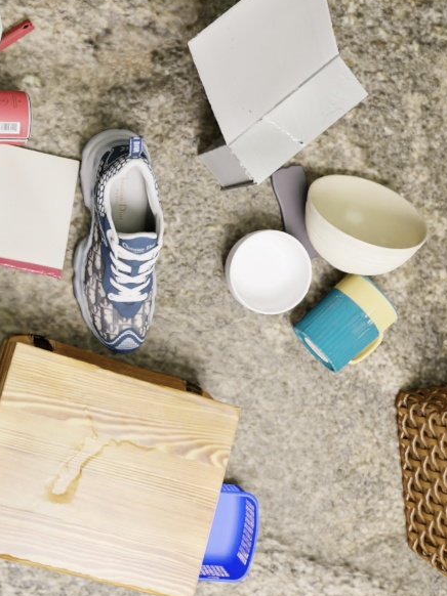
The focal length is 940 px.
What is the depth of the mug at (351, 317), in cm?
118.8
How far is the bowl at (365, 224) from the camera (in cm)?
115.6
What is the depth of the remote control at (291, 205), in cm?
119.4
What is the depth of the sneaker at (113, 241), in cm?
109.0
